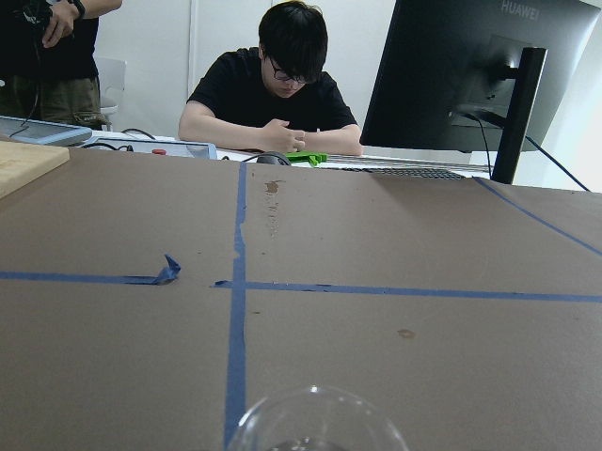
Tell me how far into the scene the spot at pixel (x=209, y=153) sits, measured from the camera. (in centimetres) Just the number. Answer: 102.9
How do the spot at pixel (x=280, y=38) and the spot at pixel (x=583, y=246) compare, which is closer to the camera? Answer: spot at pixel (x=583, y=246)
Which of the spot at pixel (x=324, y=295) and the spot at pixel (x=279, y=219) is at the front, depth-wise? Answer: spot at pixel (x=324, y=295)
